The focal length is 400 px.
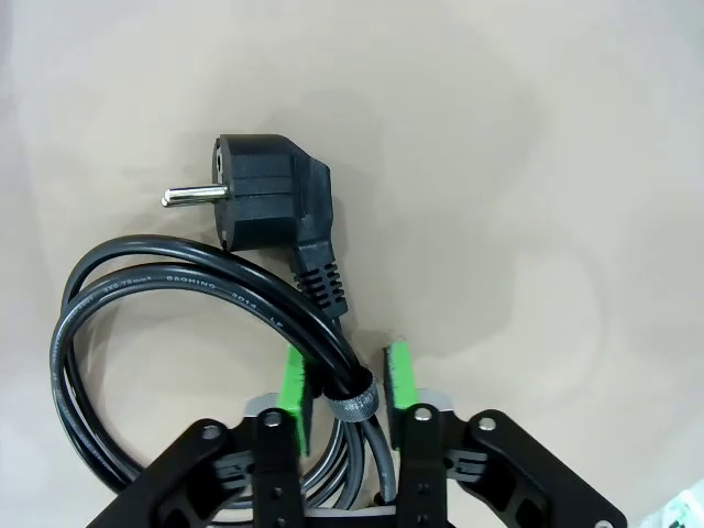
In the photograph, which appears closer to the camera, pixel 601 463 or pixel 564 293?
pixel 564 293

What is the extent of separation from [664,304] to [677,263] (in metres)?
0.023

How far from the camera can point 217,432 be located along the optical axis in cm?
9.8

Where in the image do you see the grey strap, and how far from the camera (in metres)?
(354, 399), 0.129 metres

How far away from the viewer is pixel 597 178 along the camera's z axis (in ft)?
0.487

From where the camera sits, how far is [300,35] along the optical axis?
0.428 ft

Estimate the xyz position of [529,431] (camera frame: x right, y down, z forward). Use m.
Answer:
(0.088, 0.079, 0.173)

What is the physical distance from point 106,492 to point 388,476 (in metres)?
0.160

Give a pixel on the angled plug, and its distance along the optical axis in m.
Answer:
[259,198], 0.112 m

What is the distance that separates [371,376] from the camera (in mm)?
134

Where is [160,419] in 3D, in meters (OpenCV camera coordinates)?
(-0.088, 0.068, 0.160)

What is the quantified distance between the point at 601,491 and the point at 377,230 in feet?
0.718

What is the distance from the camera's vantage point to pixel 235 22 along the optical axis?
0.127 m

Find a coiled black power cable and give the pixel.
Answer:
(166, 281)

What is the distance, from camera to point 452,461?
100 mm

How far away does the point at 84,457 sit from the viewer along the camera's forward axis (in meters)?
0.149

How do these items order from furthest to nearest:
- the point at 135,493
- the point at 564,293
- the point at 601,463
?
the point at 601,463
the point at 564,293
the point at 135,493

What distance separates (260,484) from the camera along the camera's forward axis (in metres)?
0.082

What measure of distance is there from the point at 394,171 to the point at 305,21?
0.068 m

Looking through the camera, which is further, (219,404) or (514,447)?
(219,404)
